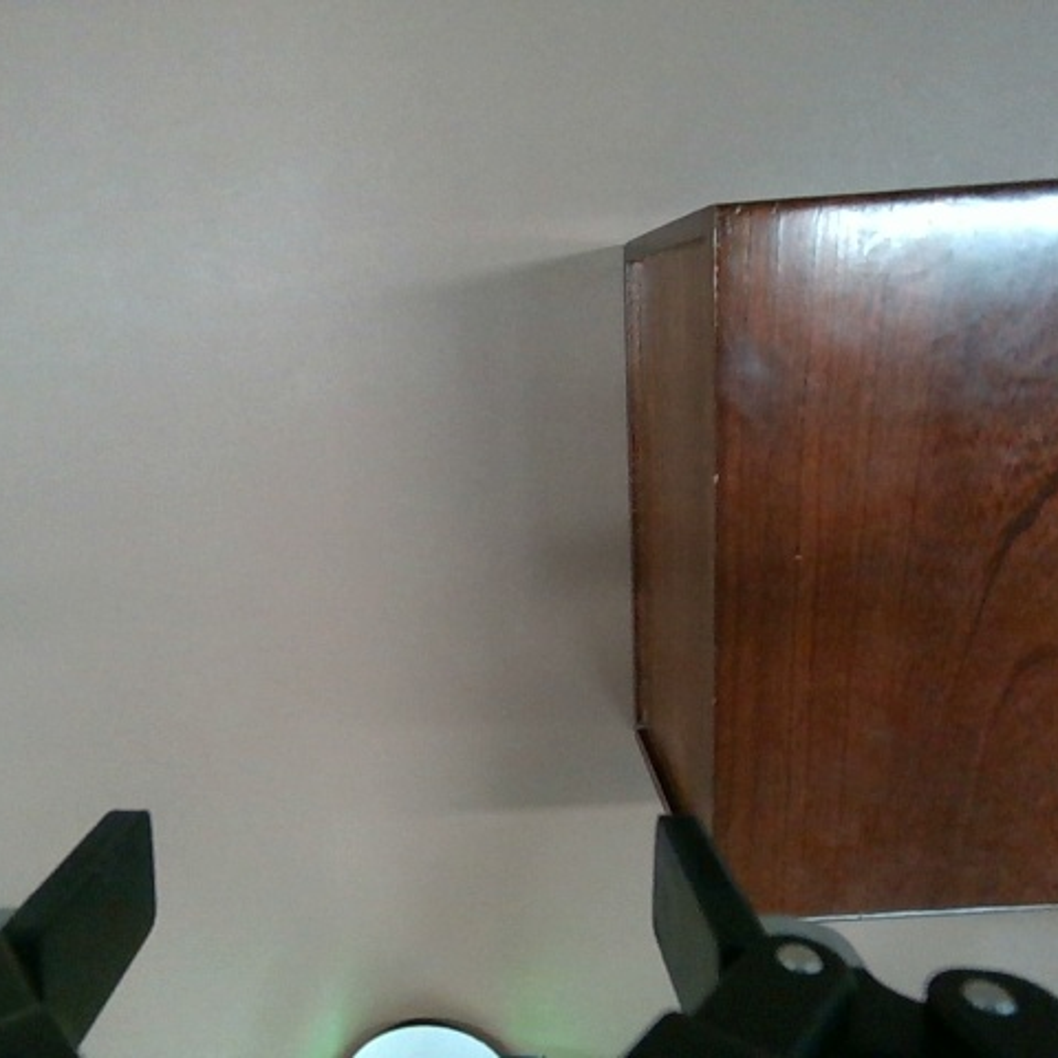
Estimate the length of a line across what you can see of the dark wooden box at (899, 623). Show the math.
True span: about 33.6 cm
Opposite edges: (889, 194), (907, 908)
Span in pixels = sqrt((907 - 889)^2 + (908 - 194)^2) = 714 px
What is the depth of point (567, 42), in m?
0.520
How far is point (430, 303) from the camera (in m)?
0.560
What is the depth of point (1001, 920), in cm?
67.6
